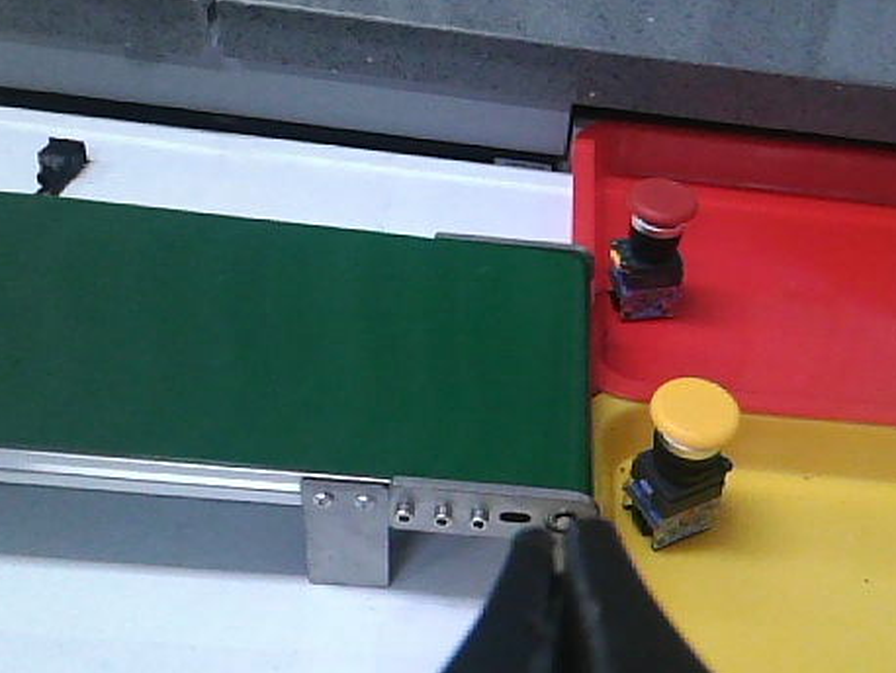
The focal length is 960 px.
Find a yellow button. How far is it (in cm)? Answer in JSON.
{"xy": [695, 413], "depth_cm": 39.6}
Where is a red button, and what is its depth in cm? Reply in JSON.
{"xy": [666, 204], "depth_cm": 50.2}
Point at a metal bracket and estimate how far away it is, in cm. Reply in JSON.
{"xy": [353, 515], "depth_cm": 37.3}
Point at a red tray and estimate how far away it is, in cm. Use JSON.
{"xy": [869, 286], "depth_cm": 59.1}
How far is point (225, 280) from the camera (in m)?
0.432
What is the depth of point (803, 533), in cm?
45.0
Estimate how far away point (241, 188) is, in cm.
60.1
